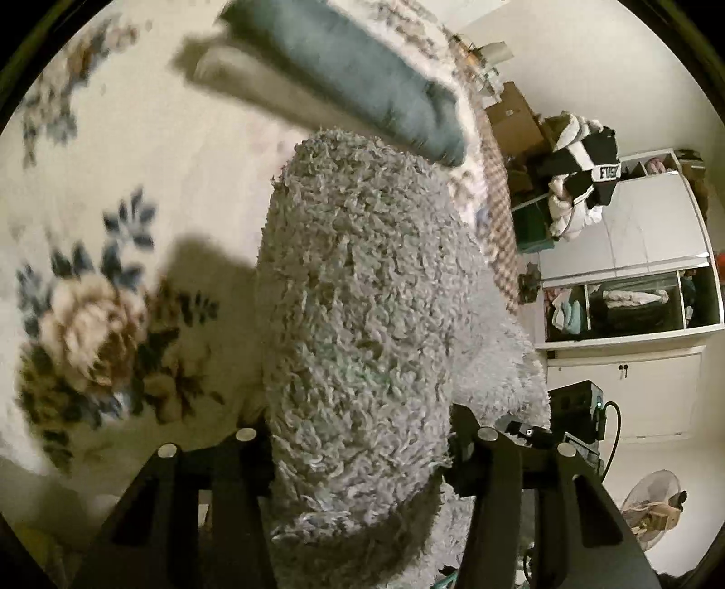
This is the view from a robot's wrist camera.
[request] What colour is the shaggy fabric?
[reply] Grey
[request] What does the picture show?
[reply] A wide-angle view of a shaggy grey fabric item held by a black gripper beside a flower-patterned bed in a cluttered room.
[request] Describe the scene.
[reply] A black gripper holds a shaggy grey fabric item over a pale bedspread with a floral pattern. Folded cloths lie on the bed near the top. To the right are white cabinets with open shelves holding clothes, and a fan stands near the lower right corner.
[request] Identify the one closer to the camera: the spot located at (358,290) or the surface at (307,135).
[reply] spot located at (358,290)
